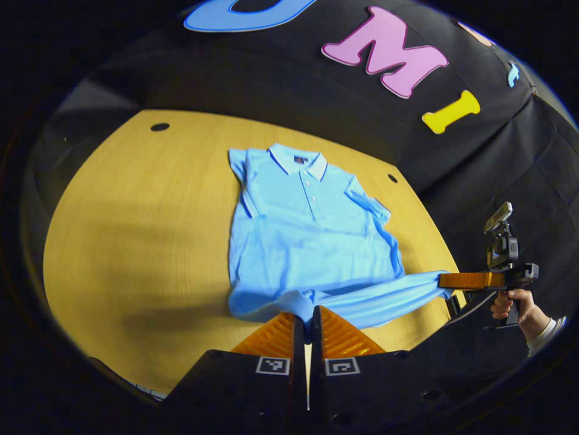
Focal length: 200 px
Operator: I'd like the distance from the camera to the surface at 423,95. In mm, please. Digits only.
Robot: 384
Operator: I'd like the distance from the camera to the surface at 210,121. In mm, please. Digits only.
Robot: 464
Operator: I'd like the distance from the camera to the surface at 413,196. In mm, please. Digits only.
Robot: 690
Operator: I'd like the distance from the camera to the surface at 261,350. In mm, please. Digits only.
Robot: 77
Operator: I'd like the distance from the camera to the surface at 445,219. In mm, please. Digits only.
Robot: 722
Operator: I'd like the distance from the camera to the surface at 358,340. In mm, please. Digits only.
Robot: 82
